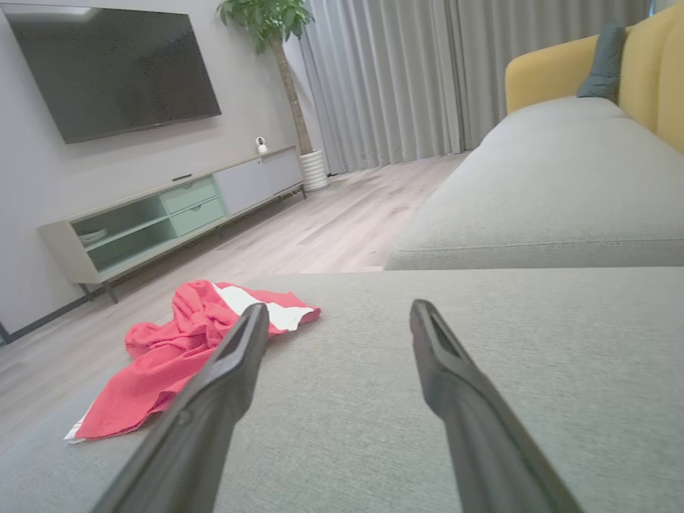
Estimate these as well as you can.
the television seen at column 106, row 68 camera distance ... 2.16 m.
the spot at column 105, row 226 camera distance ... 1.94 m.
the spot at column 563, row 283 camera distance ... 0.35 m.
